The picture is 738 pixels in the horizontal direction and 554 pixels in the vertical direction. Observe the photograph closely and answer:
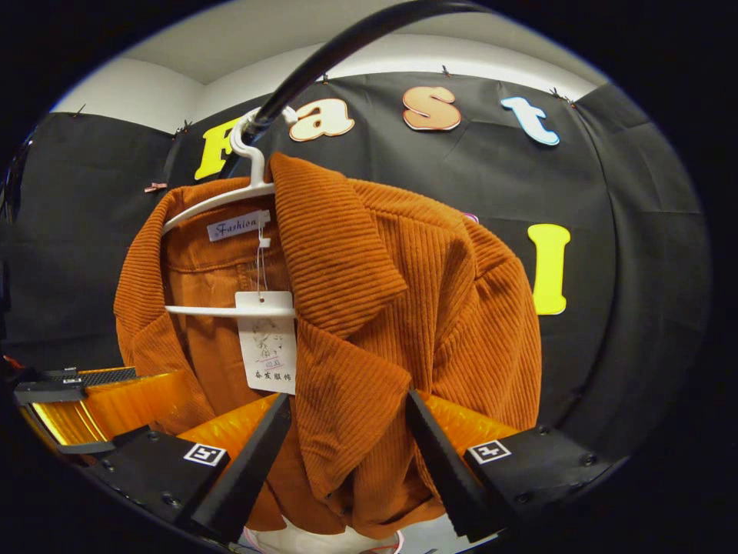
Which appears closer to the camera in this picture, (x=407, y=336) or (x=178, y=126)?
(x=407, y=336)

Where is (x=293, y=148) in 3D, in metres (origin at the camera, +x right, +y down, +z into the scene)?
(-0.235, -0.480, 0.671)

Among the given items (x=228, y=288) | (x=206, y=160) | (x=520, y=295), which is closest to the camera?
(x=520, y=295)

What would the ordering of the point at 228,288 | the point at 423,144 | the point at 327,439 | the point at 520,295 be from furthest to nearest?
the point at 423,144, the point at 228,288, the point at 520,295, the point at 327,439

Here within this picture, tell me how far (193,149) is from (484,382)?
1236mm

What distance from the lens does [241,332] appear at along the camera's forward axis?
0.163 m

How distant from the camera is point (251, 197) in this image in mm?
155

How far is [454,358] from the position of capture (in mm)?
132

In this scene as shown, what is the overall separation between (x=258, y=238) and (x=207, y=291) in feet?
0.222

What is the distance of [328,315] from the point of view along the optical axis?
121 millimetres

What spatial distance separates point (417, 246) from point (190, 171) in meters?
1.065

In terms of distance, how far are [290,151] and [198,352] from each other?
0.746 m

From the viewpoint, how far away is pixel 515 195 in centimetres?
55.9

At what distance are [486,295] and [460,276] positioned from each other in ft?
0.086

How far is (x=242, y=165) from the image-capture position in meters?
0.690

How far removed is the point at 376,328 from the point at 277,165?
0.128 meters

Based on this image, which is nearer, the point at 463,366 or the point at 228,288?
the point at 463,366

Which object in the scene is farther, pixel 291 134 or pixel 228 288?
pixel 291 134

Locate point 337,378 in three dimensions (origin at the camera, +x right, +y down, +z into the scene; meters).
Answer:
(-0.015, 0.059, 0.116)

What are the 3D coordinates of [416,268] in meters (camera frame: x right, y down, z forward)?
(0.025, -0.005, 0.129)

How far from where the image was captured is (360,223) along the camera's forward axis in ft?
0.418

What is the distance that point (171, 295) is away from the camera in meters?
0.167

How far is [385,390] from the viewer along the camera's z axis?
0.371ft
